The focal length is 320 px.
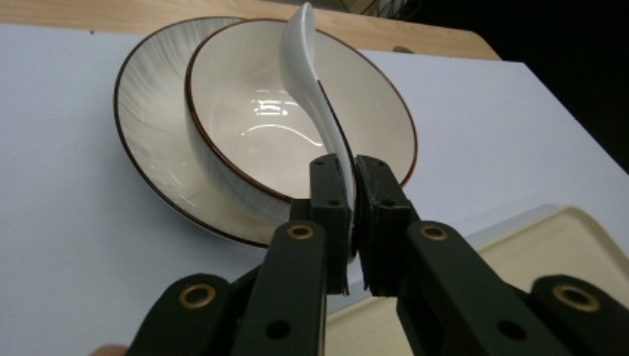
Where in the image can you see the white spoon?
(312,82)

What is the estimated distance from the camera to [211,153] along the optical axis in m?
0.123

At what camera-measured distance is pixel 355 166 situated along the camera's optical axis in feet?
0.355

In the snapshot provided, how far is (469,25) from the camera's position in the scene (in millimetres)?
1135

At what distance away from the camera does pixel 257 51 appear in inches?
7.00

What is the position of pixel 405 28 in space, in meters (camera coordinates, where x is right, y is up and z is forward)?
(0.132, 0.217, 0.465)

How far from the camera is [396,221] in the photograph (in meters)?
0.081

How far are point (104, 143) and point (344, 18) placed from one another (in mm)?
332

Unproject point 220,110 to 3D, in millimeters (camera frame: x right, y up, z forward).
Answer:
(-54, 39, 183)

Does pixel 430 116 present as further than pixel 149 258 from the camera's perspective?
Yes

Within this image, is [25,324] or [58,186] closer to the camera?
[25,324]

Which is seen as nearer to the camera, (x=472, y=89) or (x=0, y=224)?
(x=0, y=224)

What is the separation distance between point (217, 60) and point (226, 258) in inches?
4.04

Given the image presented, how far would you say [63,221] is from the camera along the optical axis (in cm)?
15.3

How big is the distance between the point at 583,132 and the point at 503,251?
0.339m

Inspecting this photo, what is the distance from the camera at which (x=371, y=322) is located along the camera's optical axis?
180mm

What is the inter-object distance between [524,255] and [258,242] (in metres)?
0.231

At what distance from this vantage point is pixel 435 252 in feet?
0.218

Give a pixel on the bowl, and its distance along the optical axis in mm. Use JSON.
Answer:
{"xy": [245, 111], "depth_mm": 200}

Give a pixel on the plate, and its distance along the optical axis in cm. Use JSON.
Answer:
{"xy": [149, 104], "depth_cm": 17.9}
